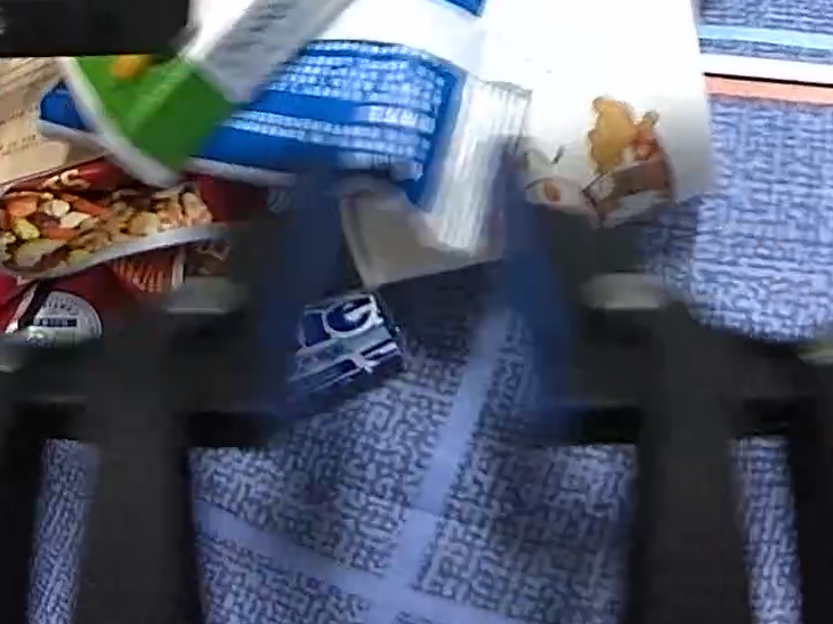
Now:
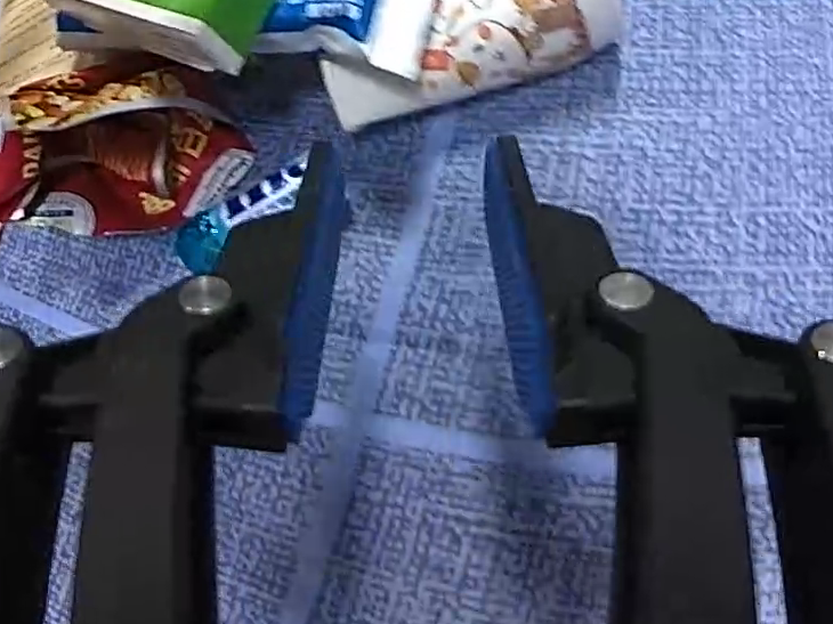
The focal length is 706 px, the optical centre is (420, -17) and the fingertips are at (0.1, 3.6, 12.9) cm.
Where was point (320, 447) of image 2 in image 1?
[350, 616]
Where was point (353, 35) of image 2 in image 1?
[411, 198]
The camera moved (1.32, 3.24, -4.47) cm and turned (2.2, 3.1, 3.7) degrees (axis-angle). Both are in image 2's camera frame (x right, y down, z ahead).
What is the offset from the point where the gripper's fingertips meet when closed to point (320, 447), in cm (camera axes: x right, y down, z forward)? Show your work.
Same point in image 1: (350, 616)
Lens distortion: too large to triangulate
Depth by eye: about 15.1 cm
Right of the camera: about -2.6 cm
Down from the camera: about 11.9 cm
From the fingertips = (right, down, depth) - fingertips = (-2.6, 11.9, 15.1) - (0.1, 3.6, 12.9) = (-2.7, 8.3, 2.2) cm
Is that point where the fingertips would close? no
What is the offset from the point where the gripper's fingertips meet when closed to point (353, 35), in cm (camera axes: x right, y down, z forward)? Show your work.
Same point in image 1: (411, 198)
Lens distortion: small
Without the rotation = (411, 198) rotated by (-2.2, -3.1, -3.7) degrees = (387, 230)
Disparity in y = 230 - 35 = 195 px
Pixels from centre = 230 - (-17) = 247 px
Depth = (focal length * move down - pixels from centre * move ahead) / disparity = (706 * 3.24 - 247 * (-4.47)) / 195 = (2287.44 - (-1104.09)) / 195 = 3391.53 / 195 = 17.4 cm
Right of the camera = (x - centre x) * depth / focal length = (353 - 420) * 17.4 / 706 = -1.7 cm
Down from the camera = (y - centre y) * depth / focal length = (35 - (-17)) * 17.4 / 706 = 1.3 cm
From the fingertips = (right, down, depth) - fingertips = (-1.7, 1.3, 17.4) - (0.1, 3.6, 12.9) = (-1.8, -2.3, 4.5) cm
Is that point where the fingertips would close? no
